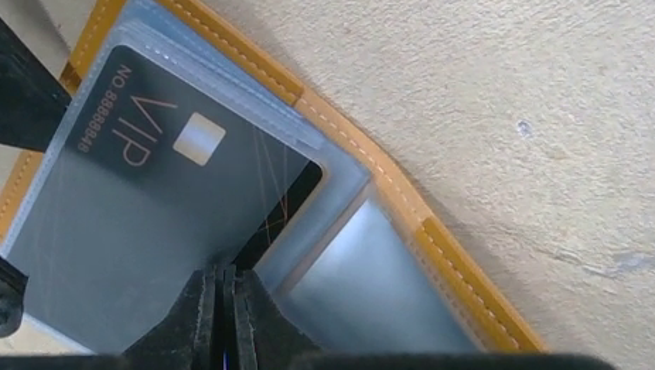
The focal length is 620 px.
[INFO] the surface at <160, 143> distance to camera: 14 cm
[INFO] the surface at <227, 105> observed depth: 14 cm
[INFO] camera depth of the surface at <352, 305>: 14 cm
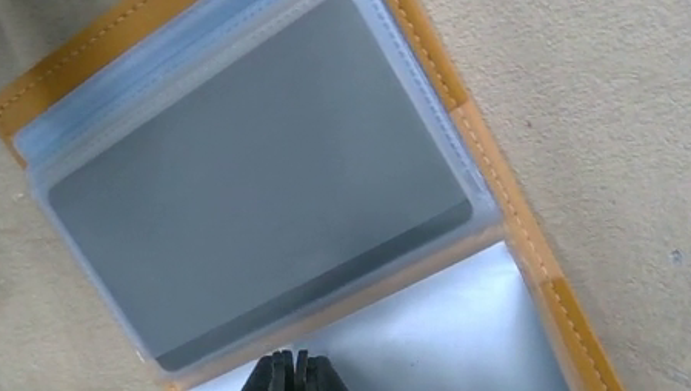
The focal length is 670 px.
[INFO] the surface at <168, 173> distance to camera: 15 cm
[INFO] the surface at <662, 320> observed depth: 15 cm
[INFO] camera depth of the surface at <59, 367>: 18 cm
